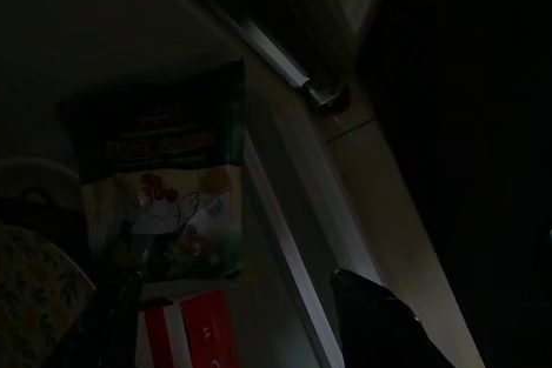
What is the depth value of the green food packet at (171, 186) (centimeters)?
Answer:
33.1cm.
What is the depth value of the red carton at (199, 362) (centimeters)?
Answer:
32.1cm.
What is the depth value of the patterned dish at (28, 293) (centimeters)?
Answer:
31.6cm.
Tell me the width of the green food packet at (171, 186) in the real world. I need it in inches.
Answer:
4.5in.
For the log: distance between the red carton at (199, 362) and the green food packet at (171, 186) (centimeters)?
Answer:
12.1cm.
